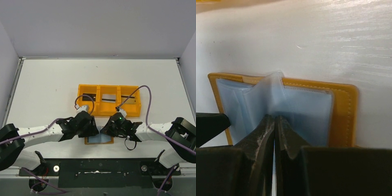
How far does the arm still need to advance before the fingertips are even with the raised sleeve leaf at (272, 92)? Measure in m.
0.015

How far left/right must the TCP travel to sit in line with the raised sleeve leaf at (272, 92)? Measure in m. Count right as positive.
-0.002

